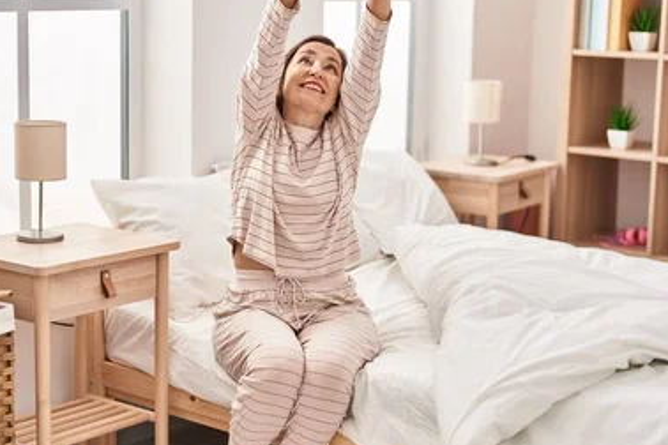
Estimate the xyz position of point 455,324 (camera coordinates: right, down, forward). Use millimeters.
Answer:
(269, 226, 3072)

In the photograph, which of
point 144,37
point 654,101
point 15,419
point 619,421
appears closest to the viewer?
point 619,421

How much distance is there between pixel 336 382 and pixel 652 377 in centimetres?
68

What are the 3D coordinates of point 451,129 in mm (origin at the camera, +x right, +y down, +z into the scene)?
(431, -341, 5076)

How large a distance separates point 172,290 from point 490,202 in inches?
54.3

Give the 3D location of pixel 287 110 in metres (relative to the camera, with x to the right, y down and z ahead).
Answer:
(-0.11, -0.27, 3.35)

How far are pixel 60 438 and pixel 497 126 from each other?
252cm

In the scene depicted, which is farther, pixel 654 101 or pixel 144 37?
pixel 654 101

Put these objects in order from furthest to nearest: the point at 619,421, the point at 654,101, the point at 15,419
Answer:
1. the point at 654,101
2. the point at 15,419
3. the point at 619,421

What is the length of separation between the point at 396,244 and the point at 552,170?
119 cm

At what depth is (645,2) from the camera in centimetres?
490

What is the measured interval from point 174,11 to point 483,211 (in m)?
1.27

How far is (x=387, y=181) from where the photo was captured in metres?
4.21

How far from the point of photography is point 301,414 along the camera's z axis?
10.0ft

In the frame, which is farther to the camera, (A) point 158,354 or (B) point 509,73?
(B) point 509,73

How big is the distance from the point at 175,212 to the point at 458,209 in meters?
1.30

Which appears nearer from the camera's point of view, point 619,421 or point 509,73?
point 619,421

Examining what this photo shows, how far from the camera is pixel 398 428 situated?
300cm

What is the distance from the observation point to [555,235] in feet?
16.2

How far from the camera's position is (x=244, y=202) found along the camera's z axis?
328cm

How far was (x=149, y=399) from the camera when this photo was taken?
3457 mm

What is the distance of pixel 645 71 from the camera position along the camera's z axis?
498 centimetres

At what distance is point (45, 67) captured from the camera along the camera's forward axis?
3.60m
